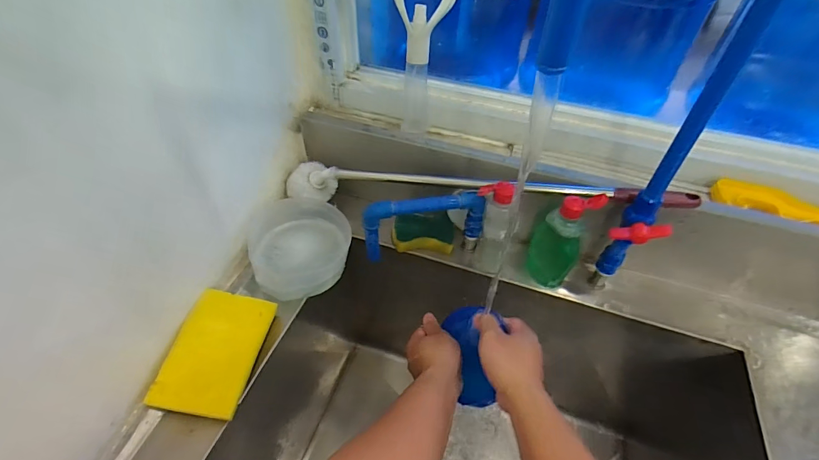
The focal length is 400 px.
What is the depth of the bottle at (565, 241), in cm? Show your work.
Edge pixels: (596, 195), (549, 288)
Actual span ≈ 15.0 cm
Span in pixels = √((596 − 549)² + (288 − 195)²) = 104 px
Depth = focal length × actual span ÷ span in pixels = 400 × 15.0 ÷ 104 = 57.7 cm
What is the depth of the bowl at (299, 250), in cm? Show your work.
Edge pixels: (246, 245), (350, 245)
Actual span ≈ 16.1 cm
Span in pixels = 350 − 246 = 104 px
Depth = focal length × actual span ÷ span in pixels = 400 × 16.1 ÷ 104 = 61.9 cm
